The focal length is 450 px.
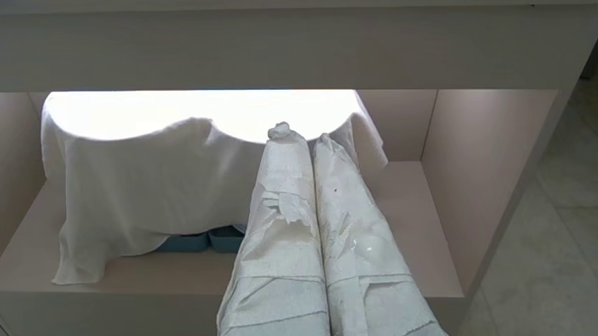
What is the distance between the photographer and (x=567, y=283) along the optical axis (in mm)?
1265

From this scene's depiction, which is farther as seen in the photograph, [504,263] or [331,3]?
[504,263]

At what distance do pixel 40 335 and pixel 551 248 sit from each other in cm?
133.3

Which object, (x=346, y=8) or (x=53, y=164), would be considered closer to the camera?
(x=346, y=8)

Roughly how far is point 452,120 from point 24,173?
2.716 ft

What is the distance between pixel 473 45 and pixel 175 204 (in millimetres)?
491

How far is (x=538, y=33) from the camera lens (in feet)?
1.504

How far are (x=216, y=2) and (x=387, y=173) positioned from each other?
65.3cm

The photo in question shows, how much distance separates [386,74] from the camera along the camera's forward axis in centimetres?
48.3

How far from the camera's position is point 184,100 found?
69.6cm

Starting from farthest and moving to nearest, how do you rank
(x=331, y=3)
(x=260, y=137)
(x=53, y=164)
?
(x=53, y=164), (x=260, y=137), (x=331, y=3)

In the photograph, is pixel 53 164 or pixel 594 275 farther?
pixel 594 275

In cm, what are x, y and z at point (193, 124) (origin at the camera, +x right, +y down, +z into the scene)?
(-16.2, -6.5, 68.1)

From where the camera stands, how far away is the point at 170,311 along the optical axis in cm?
78.2

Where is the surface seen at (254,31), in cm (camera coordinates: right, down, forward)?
(-4.5, -13.3, 44.5)

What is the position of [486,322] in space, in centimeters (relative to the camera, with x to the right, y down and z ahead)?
(47.6, 39.4, 116.8)

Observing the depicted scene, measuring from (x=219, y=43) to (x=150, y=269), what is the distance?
0.485 meters

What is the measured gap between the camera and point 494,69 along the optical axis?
48.5cm

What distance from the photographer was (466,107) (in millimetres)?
760

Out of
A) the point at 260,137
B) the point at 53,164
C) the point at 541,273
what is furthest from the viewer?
the point at 541,273

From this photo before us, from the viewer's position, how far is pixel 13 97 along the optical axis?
2.742 ft

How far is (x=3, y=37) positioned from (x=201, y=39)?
199 millimetres

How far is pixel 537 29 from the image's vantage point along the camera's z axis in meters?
0.455
